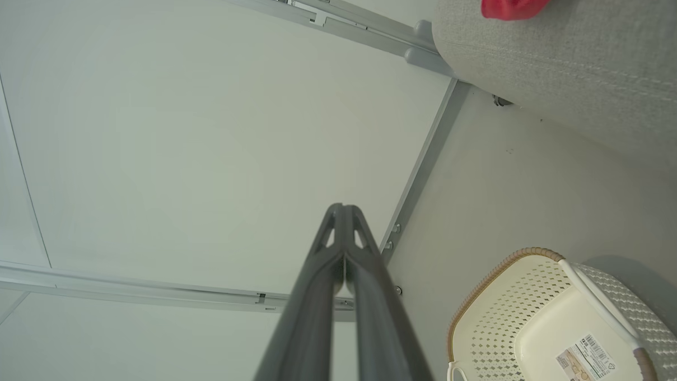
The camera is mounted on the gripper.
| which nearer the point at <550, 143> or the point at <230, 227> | the point at <550, 143> |
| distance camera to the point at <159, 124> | 29.3 inches |
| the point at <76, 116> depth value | 27.7 inches |
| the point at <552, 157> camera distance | 20.9 inches |
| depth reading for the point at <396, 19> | 27.2 inches |
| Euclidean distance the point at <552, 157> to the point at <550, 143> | 1.2 inches |
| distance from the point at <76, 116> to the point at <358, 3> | 31.6 inches |
